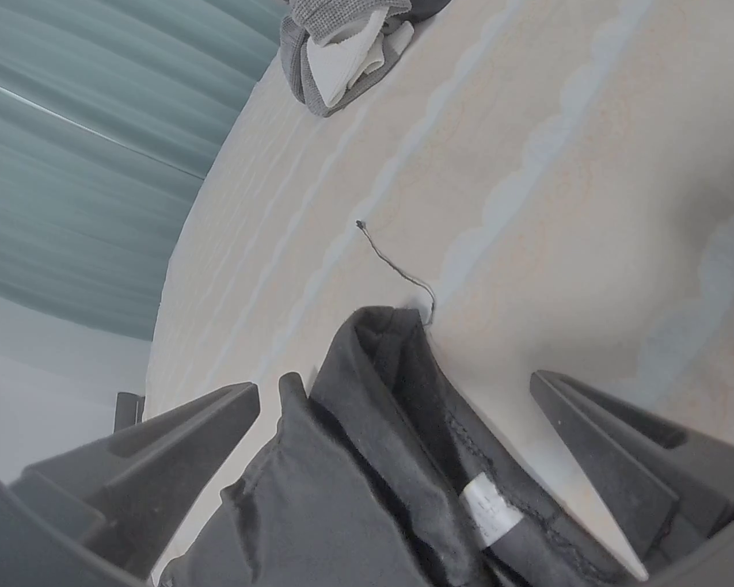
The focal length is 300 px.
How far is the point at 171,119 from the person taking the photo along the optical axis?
3.707 ft

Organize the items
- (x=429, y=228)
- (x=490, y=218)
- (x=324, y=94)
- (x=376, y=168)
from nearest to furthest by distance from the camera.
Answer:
1. (x=490, y=218)
2. (x=429, y=228)
3. (x=376, y=168)
4. (x=324, y=94)

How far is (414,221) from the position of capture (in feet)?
0.46

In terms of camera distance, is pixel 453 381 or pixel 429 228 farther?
pixel 429 228

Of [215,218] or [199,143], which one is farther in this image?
[199,143]

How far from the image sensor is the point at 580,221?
3.26 inches

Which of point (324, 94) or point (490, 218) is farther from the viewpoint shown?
point (324, 94)

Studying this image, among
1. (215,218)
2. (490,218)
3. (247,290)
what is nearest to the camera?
(490,218)

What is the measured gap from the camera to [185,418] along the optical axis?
7.0cm

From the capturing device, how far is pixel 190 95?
107.7 cm

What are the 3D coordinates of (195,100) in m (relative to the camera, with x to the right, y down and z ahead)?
(-0.828, -0.857, 1.104)

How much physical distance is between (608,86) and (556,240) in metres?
0.07

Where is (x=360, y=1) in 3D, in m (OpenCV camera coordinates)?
(-0.008, -0.194, 0.142)

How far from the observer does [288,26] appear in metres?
0.24

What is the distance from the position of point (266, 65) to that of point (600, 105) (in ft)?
4.92

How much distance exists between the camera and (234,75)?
3.517ft

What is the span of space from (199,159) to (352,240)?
156.9 centimetres

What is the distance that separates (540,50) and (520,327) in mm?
127

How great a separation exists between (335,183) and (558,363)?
0.18 m

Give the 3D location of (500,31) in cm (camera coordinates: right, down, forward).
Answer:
(7.4, -14.2, 11.6)

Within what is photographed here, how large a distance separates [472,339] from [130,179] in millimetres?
1836

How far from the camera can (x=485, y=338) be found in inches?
4.09

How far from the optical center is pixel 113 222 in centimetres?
140.2
